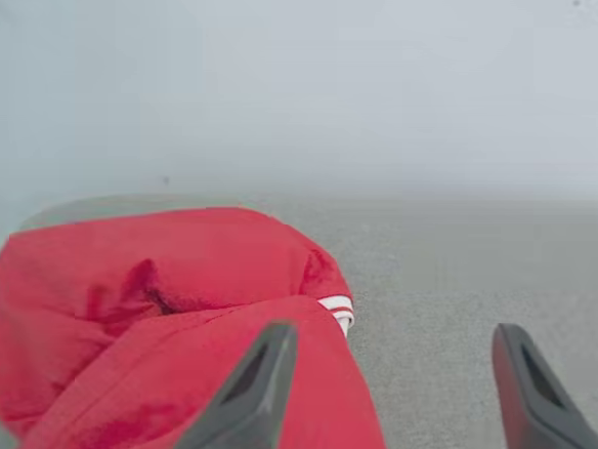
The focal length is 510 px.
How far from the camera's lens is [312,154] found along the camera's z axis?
572 millimetres

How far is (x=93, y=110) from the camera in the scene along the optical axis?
1.762ft

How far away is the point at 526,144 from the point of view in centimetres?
55.8

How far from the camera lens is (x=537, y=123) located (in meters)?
0.540

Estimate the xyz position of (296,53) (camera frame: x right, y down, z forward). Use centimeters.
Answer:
(0.0, -15.5, 49.9)

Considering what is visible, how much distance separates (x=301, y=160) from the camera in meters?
0.577

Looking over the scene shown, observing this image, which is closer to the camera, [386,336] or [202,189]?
[386,336]

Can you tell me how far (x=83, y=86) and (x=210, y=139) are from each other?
0.383 ft

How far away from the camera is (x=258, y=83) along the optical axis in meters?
0.519

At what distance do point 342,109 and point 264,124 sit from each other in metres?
0.081

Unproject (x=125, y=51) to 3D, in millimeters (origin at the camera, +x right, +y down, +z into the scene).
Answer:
(-148, -148, 500)

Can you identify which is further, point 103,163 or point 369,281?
point 103,163

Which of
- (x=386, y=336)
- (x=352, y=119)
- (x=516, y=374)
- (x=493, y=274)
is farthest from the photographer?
(x=352, y=119)

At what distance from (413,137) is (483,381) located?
0.970 ft

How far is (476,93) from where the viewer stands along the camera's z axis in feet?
1.707

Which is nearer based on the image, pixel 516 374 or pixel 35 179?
pixel 516 374

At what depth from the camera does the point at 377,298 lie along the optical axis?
415mm

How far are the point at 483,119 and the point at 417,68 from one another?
0.097 m

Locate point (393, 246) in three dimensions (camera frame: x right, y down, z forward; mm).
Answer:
(89, 20, 476)

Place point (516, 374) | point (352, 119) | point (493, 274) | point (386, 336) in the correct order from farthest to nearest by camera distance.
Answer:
point (352, 119), point (493, 274), point (386, 336), point (516, 374)

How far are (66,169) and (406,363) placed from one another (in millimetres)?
414

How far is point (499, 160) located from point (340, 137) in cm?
18.9

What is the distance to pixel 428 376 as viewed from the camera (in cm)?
35.4
